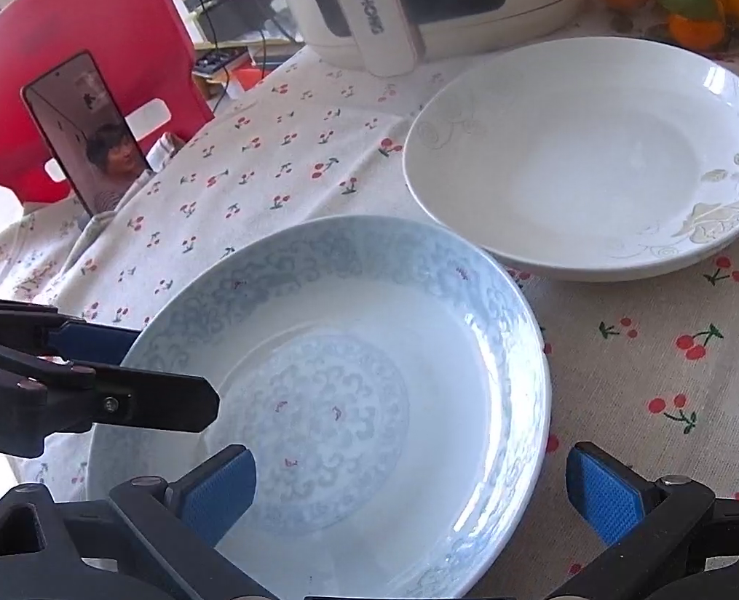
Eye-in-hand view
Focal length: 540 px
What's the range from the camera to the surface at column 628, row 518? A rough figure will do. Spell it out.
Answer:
Ninety-two millimetres.
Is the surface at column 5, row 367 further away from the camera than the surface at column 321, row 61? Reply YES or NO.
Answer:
NO.
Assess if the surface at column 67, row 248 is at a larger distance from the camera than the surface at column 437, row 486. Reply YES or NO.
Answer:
YES.
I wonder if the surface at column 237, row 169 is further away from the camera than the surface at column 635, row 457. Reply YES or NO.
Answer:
YES.
